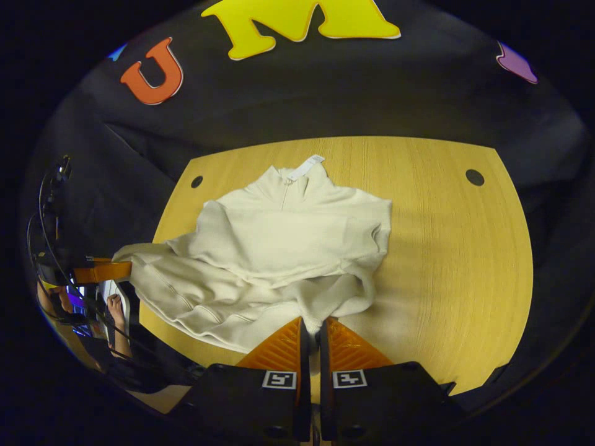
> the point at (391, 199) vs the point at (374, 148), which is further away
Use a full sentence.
Comparing the point at (391, 199) with the point at (374, 148), the object at greater depth is the point at (374, 148).
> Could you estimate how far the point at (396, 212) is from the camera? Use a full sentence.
The depth at the point at (396, 212) is 379 mm.
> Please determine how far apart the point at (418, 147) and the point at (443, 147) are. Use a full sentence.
The 3D distance between the point at (418, 147) and the point at (443, 147) comes to 84 mm.
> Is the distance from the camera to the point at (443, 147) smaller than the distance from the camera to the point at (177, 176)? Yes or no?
yes
